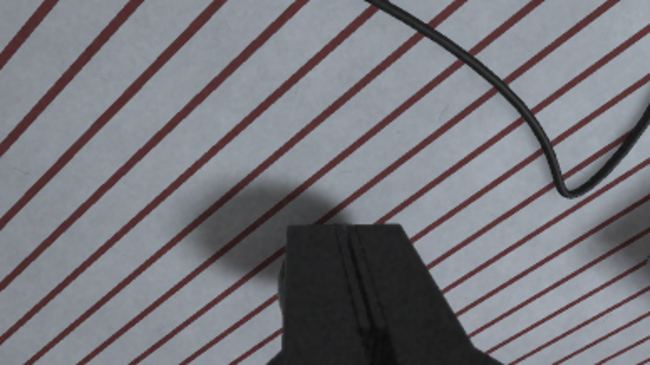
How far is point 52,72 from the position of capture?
7.12 inches

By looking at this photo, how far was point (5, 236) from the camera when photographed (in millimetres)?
218

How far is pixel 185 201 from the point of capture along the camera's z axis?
0.750 feet

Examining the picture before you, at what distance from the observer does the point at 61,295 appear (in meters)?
0.245

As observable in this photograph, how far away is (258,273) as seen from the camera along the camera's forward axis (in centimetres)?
26.3

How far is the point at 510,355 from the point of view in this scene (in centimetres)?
34.2

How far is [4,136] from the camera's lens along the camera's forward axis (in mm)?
191
